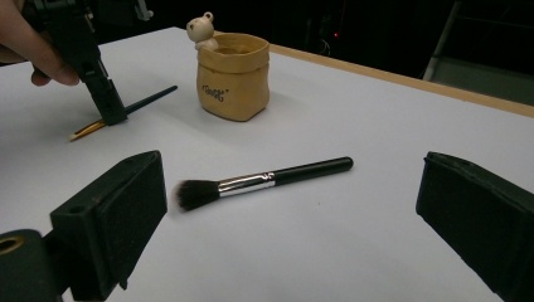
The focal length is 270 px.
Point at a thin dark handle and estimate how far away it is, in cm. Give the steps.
Pixel: (299, 173)
Edges: (275, 178), (353, 162)
Apparent size = sqrt((353 - 275)^2 + (178 - 162)^2) = 80 px
Physical size ≈ 7.0 cm
Depth = focal length * physical size / apparent size = 270 * 7.0 / 80 = 23.6 cm
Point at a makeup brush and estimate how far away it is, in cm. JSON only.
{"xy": [197, 191], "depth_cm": 20.4}
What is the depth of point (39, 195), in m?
0.219
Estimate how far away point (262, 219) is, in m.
0.202
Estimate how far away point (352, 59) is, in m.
1.824
